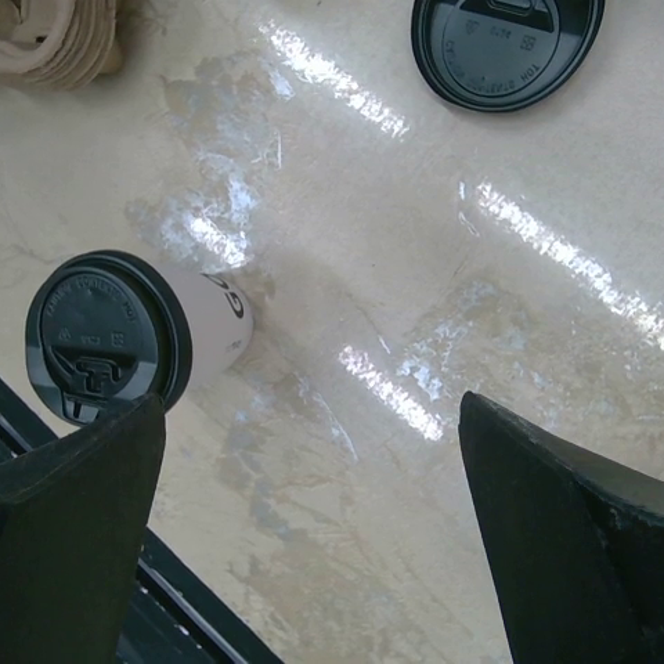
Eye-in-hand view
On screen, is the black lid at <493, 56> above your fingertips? yep
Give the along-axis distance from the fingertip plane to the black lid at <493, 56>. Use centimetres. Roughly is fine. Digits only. 22
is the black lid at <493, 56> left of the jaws nope
